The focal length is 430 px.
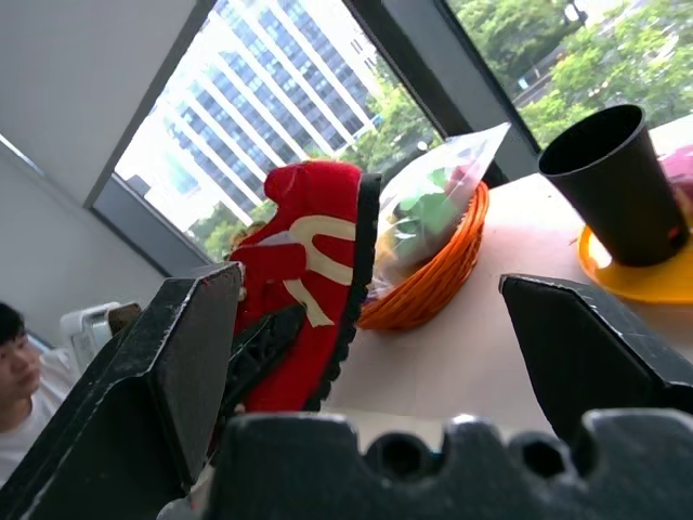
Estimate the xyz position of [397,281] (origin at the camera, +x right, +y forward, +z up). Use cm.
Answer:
(6.3, 48.6, -2.5)

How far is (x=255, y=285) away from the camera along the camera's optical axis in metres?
0.231

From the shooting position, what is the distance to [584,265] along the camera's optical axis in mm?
369

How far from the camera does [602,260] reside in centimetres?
37.4

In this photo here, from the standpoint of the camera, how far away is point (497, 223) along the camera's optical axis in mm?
553

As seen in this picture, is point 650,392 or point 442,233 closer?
point 650,392

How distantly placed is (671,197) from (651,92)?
847mm

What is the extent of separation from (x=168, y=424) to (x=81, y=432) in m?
0.012

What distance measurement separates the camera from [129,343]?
0.206 ft

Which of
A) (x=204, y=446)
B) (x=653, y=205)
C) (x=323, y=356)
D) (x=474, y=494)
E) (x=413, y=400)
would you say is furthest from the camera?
(x=413, y=400)

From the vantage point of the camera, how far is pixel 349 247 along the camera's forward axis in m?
0.210

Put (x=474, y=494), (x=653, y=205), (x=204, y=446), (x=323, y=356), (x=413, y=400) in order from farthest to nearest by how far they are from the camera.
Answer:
(x=413, y=400), (x=653, y=205), (x=323, y=356), (x=204, y=446), (x=474, y=494)

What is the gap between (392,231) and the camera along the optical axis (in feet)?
1.638

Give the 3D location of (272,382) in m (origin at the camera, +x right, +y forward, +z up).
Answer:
(-0.035, 0.213, -0.062)

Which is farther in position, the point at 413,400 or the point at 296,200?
the point at 413,400

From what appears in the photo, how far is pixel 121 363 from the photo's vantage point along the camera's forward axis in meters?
0.060

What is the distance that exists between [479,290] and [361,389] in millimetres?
175

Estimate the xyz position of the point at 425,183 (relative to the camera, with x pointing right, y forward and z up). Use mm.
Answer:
(98, 506, 89)

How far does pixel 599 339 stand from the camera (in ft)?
0.225

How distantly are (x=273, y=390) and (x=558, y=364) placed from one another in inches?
6.17

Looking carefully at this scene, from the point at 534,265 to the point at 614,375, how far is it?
40.6 cm

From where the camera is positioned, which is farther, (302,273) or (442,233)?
(442,233)

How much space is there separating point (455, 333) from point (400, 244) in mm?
115
